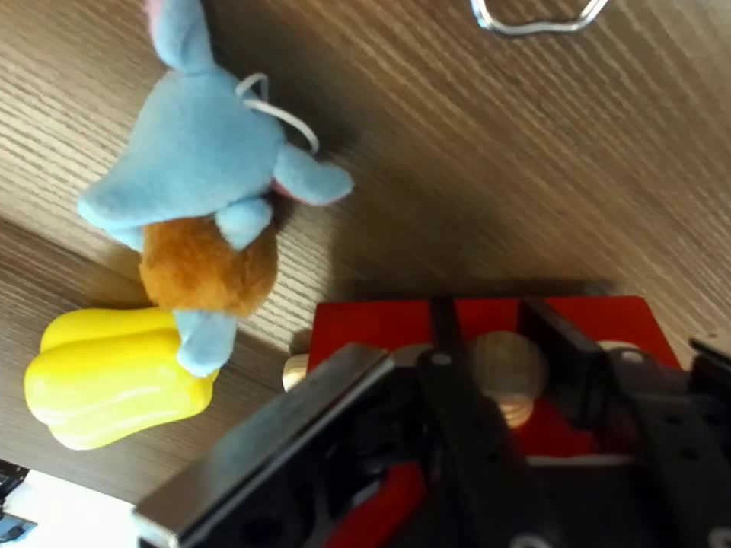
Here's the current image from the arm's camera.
what is distance of the point at (497,192) to the camera
(Unit: cm)
Answer: roughly 18.0 cm
For the log: distance between the point at (88,81) and the point at (694,498)? (Unit: cm)
Answer: roughly 18.0 cm
Please tell me whether the point at (694,498) or the point at (138,223) is farther from the camera.
Answer: the point at (138,223)
camera-to-point at (88,81) minus camera-to-point at (137,201)? (Unit: cm)
Answer: roughly 2.8 cm
For the log: distance between the point at (497,192) and the point at (131,65)? (Unit: cm)
Answer: roughly 11.5 cm
Estimate how far from the lens the point at (514,91) is. (Unit: cm)
Answer: roughly 15.8 cm
